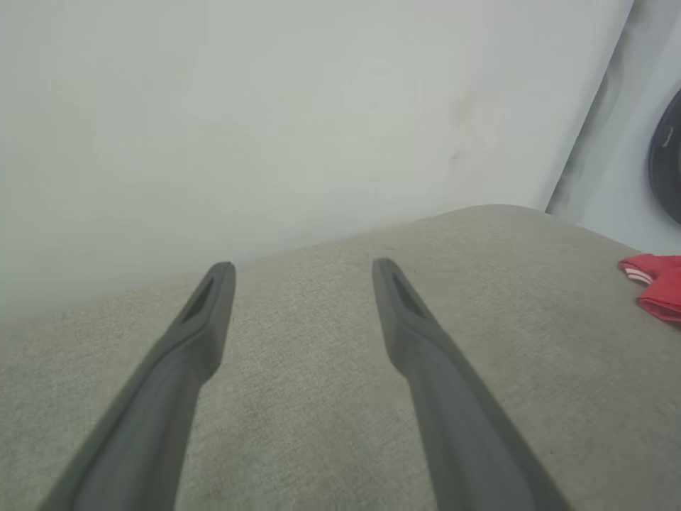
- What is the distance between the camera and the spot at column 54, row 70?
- It's 30.5 centimetres away.
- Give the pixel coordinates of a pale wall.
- column 225, row 106
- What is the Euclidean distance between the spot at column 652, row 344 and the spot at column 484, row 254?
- About 15.9 centimetres, straight-line.
